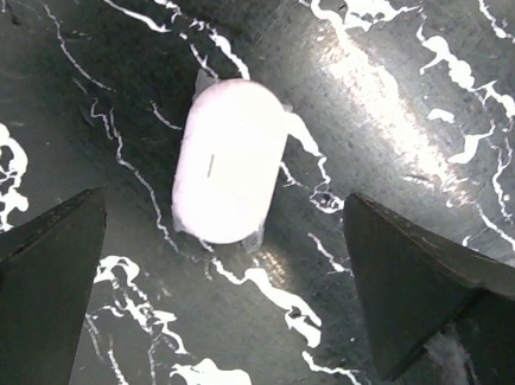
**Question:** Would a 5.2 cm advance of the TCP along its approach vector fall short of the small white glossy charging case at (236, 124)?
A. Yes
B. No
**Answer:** B. No

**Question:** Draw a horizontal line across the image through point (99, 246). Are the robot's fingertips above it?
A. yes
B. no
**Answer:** A. yes

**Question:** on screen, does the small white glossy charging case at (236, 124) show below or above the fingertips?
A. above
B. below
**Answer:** A. above

